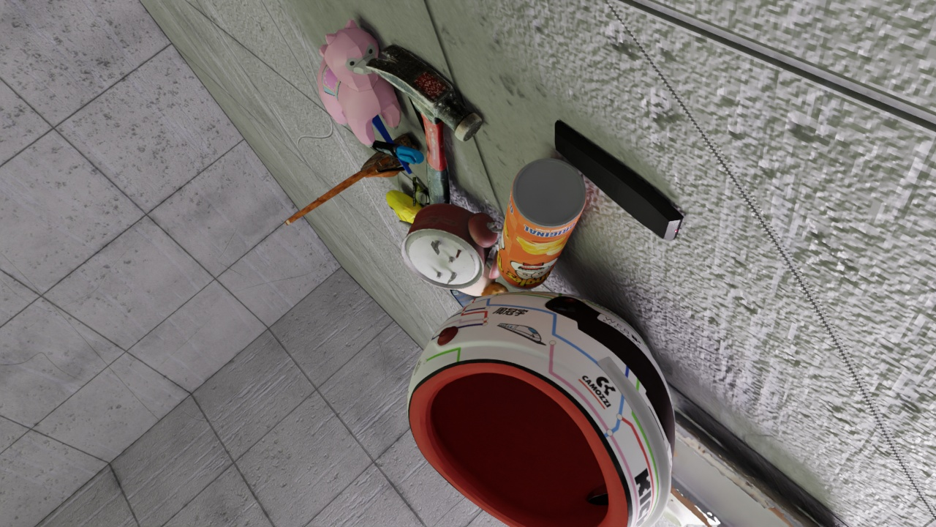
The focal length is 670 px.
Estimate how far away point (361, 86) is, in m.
0.740
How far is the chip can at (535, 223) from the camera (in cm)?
65.2
